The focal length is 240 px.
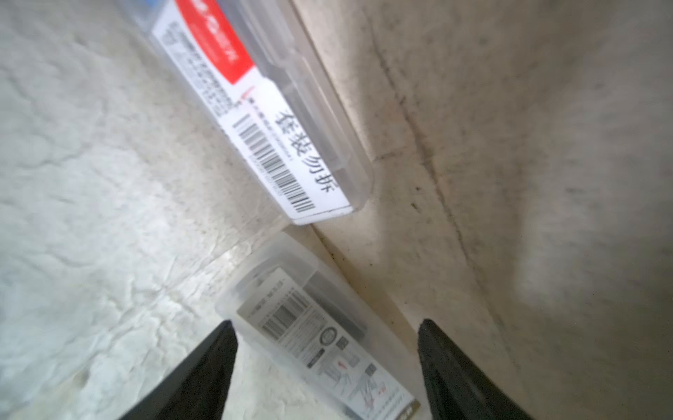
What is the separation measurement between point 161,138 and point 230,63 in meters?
0.038

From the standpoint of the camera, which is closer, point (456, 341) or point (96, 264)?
point (96, 264)

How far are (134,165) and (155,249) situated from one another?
0.034m

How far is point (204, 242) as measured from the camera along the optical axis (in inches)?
4.13

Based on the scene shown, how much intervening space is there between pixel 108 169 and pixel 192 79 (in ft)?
0.140

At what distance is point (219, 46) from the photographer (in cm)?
6.3

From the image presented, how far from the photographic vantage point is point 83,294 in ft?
0.304

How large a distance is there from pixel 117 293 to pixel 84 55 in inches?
3.24

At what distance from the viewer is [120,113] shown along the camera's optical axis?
0.075 metres

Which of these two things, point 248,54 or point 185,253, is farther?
point 185,253

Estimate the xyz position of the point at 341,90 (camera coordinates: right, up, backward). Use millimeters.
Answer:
(4, 34, -74)

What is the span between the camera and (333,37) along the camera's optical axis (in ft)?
0.214

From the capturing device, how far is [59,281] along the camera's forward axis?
88 millimetres

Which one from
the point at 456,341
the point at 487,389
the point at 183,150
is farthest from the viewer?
the point at 456,341

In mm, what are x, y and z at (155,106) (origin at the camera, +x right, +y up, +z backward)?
(-57, 30, -77)

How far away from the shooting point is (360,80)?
0.229ft

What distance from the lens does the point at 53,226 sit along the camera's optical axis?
0.263 feet

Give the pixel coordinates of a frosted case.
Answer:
[309, 327]
